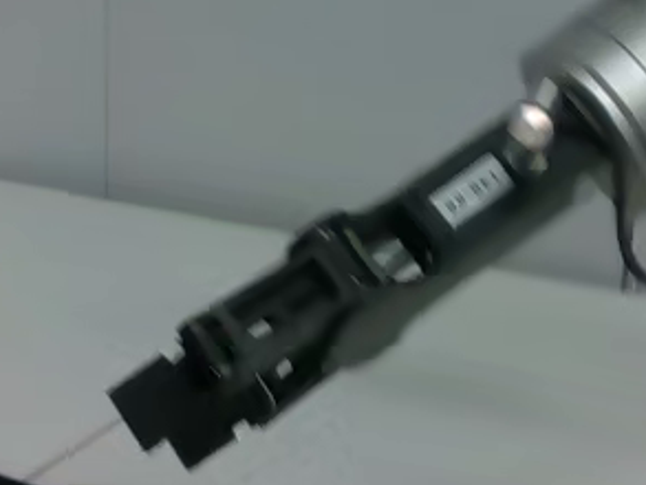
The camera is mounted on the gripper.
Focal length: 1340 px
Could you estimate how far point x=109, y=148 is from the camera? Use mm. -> Close to 982 mm.
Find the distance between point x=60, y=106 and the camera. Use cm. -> 98.6 cm from the camera.
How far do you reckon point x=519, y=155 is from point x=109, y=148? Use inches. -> About 22.9 in, straight-line.
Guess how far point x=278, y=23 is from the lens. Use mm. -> It's 907 mm away.
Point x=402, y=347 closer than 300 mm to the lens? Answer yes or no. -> No.
